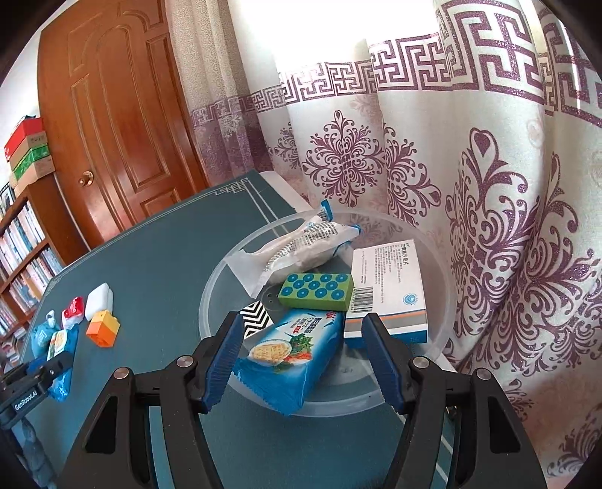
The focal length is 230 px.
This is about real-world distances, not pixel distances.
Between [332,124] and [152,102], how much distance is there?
92.0cm

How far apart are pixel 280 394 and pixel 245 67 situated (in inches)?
21.44

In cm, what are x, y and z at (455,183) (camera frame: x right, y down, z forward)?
(11.5, -5.4, 14.0)

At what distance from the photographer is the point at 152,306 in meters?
0.254

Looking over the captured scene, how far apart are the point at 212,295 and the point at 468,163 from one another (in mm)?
225

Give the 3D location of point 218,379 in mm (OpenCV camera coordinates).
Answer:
(-31, 47, 74)

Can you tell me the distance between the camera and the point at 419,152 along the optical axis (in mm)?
171

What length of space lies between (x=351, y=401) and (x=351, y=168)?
294 mm

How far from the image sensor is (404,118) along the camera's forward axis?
0.532ft

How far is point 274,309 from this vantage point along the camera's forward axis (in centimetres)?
21.1

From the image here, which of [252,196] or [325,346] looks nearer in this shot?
[325,346]

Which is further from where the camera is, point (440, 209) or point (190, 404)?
point (440, 209)

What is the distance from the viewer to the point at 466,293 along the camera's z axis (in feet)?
0.412

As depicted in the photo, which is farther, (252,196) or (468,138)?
(252,196)

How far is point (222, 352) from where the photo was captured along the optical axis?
0.083m

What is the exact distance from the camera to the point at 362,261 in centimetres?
21.2

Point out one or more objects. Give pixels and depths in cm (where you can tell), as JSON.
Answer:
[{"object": "curtain", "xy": [489, 188], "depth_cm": 8.4}, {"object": "green block", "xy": [316, 292], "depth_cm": 18.4}, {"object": "clear plastic bowl", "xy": [438, 263]}, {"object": "medicine box", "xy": [389, 286], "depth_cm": 17.7}]

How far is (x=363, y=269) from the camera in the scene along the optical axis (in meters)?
0.205
